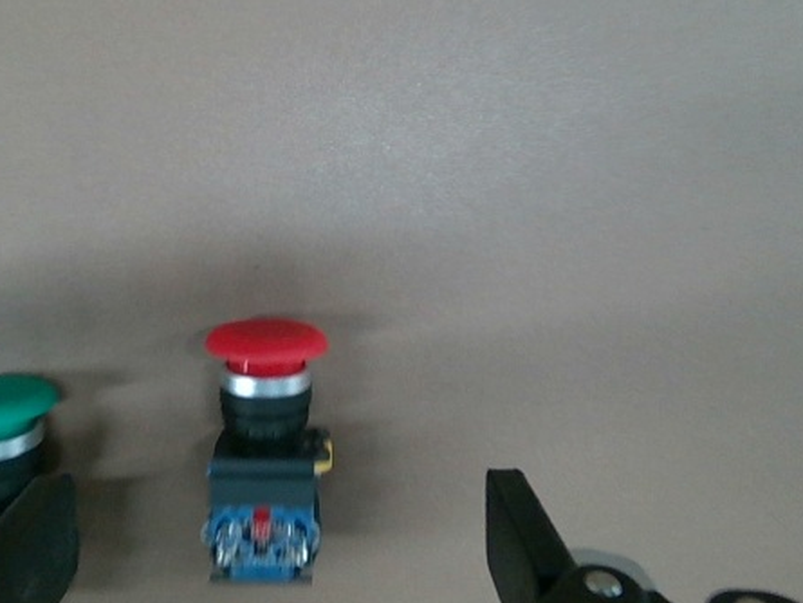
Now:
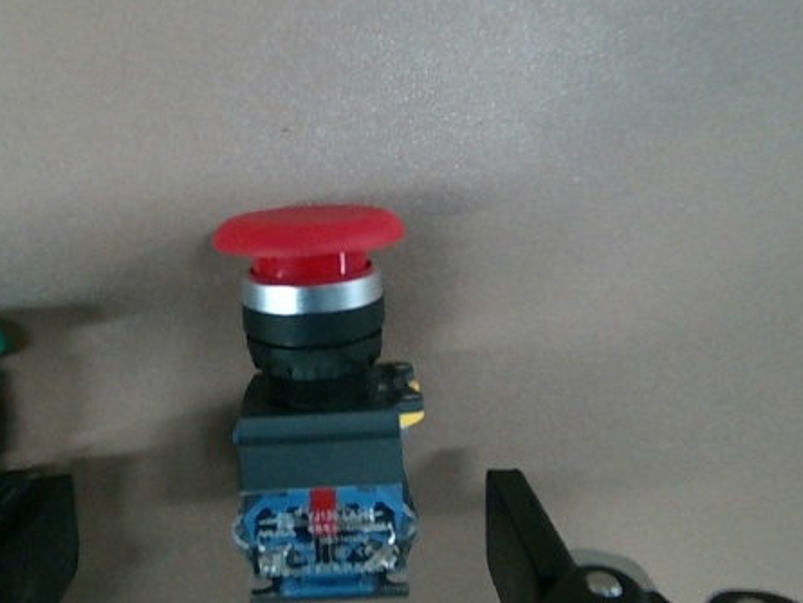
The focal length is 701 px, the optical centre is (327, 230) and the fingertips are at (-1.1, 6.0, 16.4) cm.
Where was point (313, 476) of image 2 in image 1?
[256, 499]
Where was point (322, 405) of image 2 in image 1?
[266, 453]
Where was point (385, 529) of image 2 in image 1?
[299, 538]
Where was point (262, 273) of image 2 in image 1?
[234, 367]
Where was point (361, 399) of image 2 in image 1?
[292, 451]
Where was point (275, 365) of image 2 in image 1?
[237, 428]
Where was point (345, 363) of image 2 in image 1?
[283, 429]
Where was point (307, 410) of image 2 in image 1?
[256, 456]
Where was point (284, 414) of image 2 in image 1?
[241, 458]
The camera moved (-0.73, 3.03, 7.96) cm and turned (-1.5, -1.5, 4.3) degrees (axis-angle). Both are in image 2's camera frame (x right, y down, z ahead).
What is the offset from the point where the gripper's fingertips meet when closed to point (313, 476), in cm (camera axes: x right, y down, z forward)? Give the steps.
Match in image 1: (256, 499)
Lens distortion: small, but the point shifts too little to triangulate reliably
Estimated depth ≈ 14.3 cm
Right of the camera = (x − centre x) × depth ÷ focal length = (313 − 327) × 14.3 ÷ 701 = -0.3 cm
Down from the camera = (y − centre y) × depth ÷ focal length = (476 − 230) × 14.3 ÷ 701 = 5.0 cm
Offset = (right, down, depth) − fingertips = (-0.3, 5.0, 14.3) − (-1.1, 6.0, 16.4) = (0.8, -1.0, -2.1) cm
Would closing now pinch that exact spot? maybe
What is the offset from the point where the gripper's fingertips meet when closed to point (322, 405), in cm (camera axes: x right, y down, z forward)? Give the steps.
Match in image 1: (266, 453)
Lens distortion: small
With the camera's turn undone = (266, 453) rotated by (1.5, 1.5, -4.3) degrees = (301, 436)
Parallax in y = 436 − 405 = 31 px
Pixels from centre = 436 − 230 = 206 px
Depth = (focal length × move down − pixels from centre × move ahead) ÷ parallax = (701 × 3.03 − 206 × 7.96) ÷ 31 = (2124.03 − 1639.76) ÷ 31 = 484.27 ÷ 31 = 15.6 cm
Right of the camera = (x − centre x) × depth ÷ focal length = (322 − 327) × 15.6 ÷ 701 = -0.1 cm
Down from the camera = (y − centre y) × depth ÷ focal length = (405 − 230) × 15.6 ÷ 701 = 3.9 cm
Offset = (right, down, depth) − fingertips = (-0.1, 3.9, 15.6) − (-1.1, 6.0, 16.4) = (1.0, -2.1, -0.8) cm
Would closing now pinch that exact spot? no
